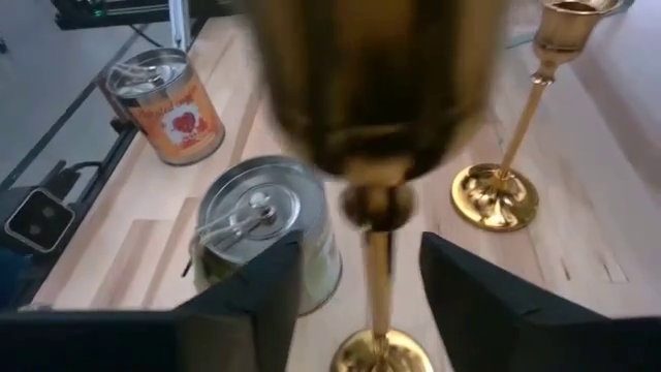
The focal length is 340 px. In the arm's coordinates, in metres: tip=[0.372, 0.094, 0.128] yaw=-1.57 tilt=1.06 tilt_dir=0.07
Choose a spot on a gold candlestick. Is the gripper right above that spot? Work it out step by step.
Gold candlestick: pixel (494, 192)
Spot straight below the gripper: (364, 245)
Offset right in the picture ≈ 0.105 m
Offset up in the picture ≈ 0.115 m
Picture right, in the arm's axes = (cos(yaw), sin(yaw)) = (cos(-1.57), sin(-1.57)) = (0.001, -1.000)
Picture up, in the arm's axes = (-sin(yaw), cos(yaw)) = (1.000, 0.001)
Move = offset right × picture right + offset up × picture up = 0.105 × (0.001, -1.000) + 0.115 × (1.000, 0.001) = (0.115, -0.105) m
New position = tip + move = (0.372, 0.094) + (0.115, -0.105) = (0.487, -0.011) m
Length of the move = √(0.115² + (-0.105)²) = 0.156 m
Lined up (within 0.02 m)? 0.156 ≥ 0.02, so no
